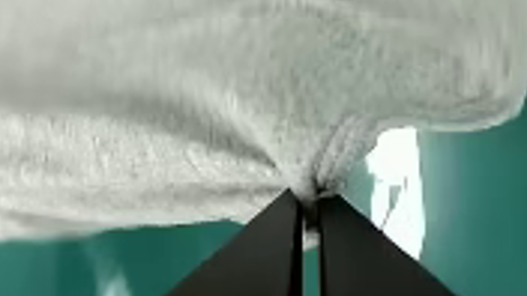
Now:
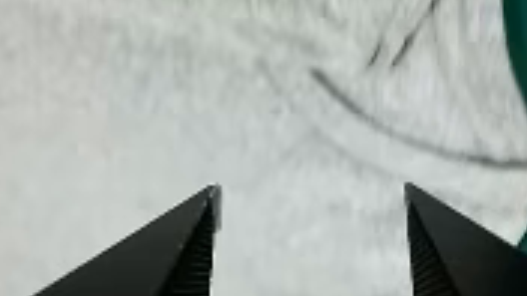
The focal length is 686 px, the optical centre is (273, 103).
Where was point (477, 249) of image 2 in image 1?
on the gripper
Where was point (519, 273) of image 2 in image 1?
on the gripper
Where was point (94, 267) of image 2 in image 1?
on the gripper
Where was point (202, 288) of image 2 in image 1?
on the gripper
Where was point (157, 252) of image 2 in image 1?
on the gripper
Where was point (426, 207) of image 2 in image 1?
on the gripper
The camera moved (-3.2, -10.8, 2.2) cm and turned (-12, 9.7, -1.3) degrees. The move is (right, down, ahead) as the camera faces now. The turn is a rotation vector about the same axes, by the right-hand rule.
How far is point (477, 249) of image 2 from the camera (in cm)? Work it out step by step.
Match in image 1: it moves with the camera, so can't triangulate
Depth ≈ 13.1 cm
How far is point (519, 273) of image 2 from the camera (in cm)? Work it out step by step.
Match in image 1: it moves with the camera, so can't triangulate
Depth ≈ 12.1 cm
